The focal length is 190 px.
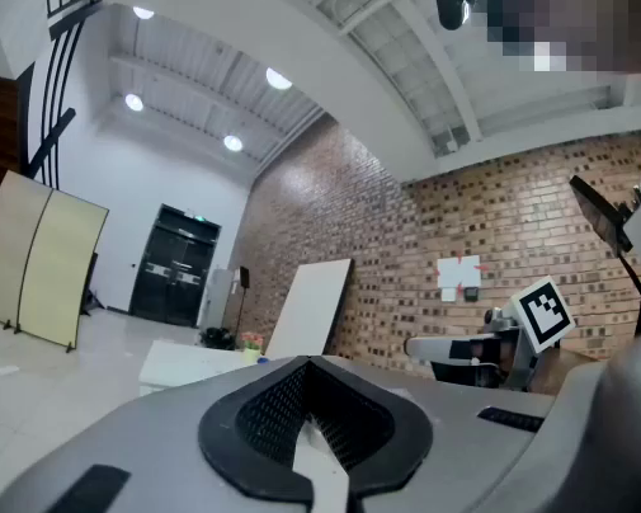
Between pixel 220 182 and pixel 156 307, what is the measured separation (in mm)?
4411

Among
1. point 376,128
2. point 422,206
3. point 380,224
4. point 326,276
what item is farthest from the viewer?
point 326,276

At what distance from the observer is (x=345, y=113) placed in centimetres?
119.1

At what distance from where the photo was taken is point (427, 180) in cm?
160.6

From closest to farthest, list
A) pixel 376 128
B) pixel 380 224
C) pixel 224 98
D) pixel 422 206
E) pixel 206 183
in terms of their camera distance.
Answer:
pixel 376 128, pixel 422 206, pixel 380 224, pixel 224 98, pixel 206 183

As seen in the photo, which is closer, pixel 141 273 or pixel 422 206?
pixel 422 206

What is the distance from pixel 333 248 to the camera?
7.490 ft

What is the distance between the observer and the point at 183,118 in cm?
445.7

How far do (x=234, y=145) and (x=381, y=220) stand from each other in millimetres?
4974

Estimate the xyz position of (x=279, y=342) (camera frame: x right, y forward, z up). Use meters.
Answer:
(-0.450, 2.018, -0.972)

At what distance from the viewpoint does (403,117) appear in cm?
112.5

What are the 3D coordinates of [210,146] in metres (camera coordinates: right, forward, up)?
(-3.590, 5.290, 3.699)

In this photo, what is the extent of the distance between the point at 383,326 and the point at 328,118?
411.6 centimetres

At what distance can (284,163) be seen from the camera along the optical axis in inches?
181.10

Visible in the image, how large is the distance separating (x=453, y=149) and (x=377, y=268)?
128.7 cm

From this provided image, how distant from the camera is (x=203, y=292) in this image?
201.18 inches

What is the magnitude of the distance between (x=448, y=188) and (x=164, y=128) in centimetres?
735.6

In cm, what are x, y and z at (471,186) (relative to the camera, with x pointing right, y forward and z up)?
(120.6, 128.7, 56.2)

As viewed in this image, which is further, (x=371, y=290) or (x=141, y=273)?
(x=141, y=273)

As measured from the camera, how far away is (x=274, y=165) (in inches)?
204.57

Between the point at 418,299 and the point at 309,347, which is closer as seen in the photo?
the point at 418,299

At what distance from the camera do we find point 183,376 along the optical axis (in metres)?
0.658

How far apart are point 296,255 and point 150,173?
5372 mm
